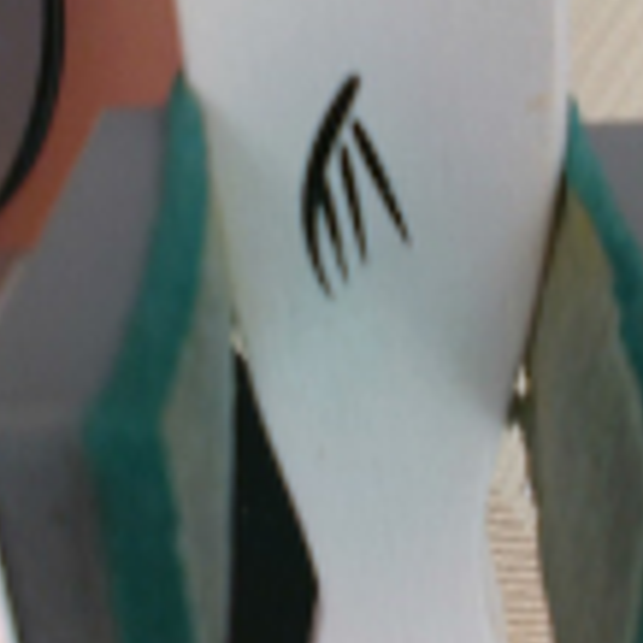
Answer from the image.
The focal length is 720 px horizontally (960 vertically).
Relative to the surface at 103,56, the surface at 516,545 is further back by 6.4 centimeters.
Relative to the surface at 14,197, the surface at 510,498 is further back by 5.5 centimeters.
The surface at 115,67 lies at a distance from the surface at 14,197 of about 4.6 centimeters.
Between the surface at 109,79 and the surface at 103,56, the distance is 0.6 centimeters.
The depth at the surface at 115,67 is 23.5 centimeters.
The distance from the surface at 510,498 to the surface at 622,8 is 14.3 centimeters.
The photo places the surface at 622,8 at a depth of 25.6 centimeters.
